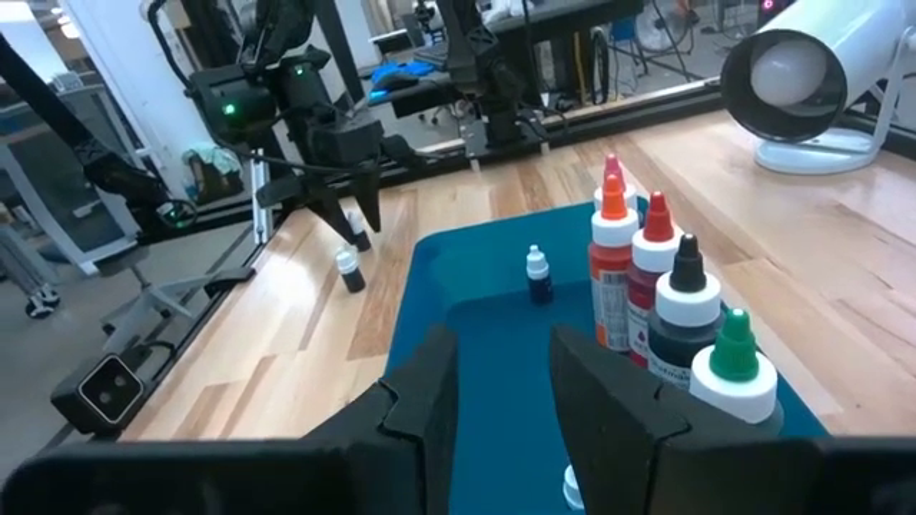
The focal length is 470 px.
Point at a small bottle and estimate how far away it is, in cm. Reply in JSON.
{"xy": [538, 266], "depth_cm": 37.1}
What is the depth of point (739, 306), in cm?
32.9
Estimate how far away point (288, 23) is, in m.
0.457
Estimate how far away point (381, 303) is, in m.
0.449
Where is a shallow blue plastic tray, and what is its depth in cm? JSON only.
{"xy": [465, 292], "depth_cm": 41.3}
